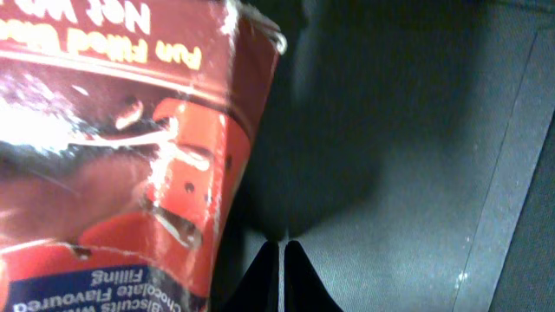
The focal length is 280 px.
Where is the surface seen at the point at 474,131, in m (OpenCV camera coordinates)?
(0.073, -0.009, 0.104)

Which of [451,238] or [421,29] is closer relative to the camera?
[421,29]

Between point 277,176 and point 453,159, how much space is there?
2.63 inches

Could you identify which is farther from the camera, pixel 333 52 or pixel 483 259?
pixel 483 259

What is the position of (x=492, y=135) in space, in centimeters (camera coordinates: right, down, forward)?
(8.1, -0.8, 10.6)

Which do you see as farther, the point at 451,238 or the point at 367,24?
the point at 451,238

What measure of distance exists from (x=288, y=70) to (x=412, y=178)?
6.1 cm

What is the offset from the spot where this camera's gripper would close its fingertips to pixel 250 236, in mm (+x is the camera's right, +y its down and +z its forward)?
(-10, -5, 6)

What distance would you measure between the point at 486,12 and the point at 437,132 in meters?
0.042

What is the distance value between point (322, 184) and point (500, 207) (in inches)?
3.03

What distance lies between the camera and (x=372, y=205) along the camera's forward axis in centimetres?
10.6

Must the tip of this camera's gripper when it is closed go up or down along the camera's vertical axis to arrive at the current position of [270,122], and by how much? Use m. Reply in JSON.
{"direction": "up", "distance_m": 0.045}

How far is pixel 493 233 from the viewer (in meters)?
0.116

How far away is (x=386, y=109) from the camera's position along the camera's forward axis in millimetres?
98

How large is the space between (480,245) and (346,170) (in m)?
0.070

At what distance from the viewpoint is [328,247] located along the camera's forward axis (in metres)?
0.107

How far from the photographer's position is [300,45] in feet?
0.291

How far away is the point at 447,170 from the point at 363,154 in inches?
1.37

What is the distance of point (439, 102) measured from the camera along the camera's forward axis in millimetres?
100

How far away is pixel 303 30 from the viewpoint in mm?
88

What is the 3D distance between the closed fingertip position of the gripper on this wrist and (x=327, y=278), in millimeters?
28

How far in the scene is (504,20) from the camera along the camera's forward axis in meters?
0.096

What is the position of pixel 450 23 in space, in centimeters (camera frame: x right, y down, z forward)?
(5.7, -4.5, 9.3)

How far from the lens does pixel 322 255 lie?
107 mm
